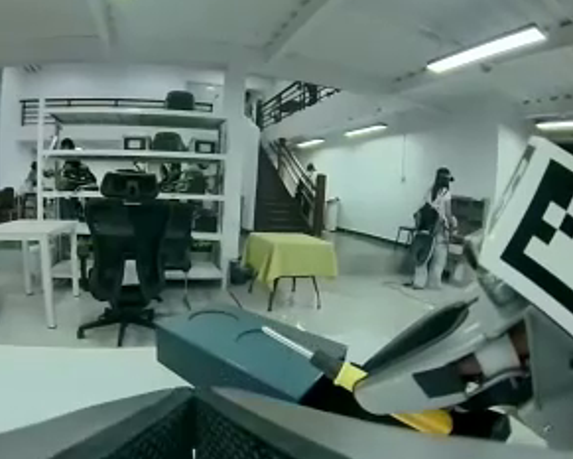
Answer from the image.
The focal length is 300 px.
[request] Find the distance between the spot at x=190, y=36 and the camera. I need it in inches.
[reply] 121.7 inches.
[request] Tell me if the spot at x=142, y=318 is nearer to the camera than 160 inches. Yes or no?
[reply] Yes.
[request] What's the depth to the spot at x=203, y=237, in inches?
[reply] 123.3 inches.
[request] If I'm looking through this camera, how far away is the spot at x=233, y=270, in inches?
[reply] 137.5 inches.
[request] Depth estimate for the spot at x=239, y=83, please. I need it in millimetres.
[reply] 3602 millimetres.
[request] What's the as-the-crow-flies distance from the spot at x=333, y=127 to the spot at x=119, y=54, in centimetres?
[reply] 422.3 centimetres.
